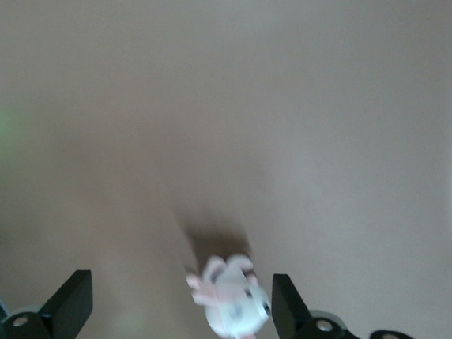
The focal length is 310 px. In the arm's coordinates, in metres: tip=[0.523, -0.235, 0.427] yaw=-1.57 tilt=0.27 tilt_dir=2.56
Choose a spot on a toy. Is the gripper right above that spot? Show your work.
Toy: pixel (231, 295)
Where the gripper would land: (229, 139)
Offset right in the picture ≈ 0.014 m
Offset up in the picture ≈ -0.250 m
Picture right, in the arm's axes = (cos(yaw), sin(yaw)) = (cos(-1.57), sin(-1.57)) = (0.001, -1.000)
Picture up, in the arm's axes = (-sin(yaw), cos(yaw)) = (1.000, 0.001)
Move = offset right × picture right + offset up × picture up = 0.014 × (0.001, -1.000) + (-0.250) × (1.000, 0.001) = (-0.250, -0.014) m
New position = tip + move = (0.523, -0.235) + (-0.250, -0.014) = (0.273, -0.249) m
Length of the move = √((-0.250)² + (-0.014)²) = 0.250 m
Lined up (within 0.02 m)? 0.250 ≥ 0.02, so no
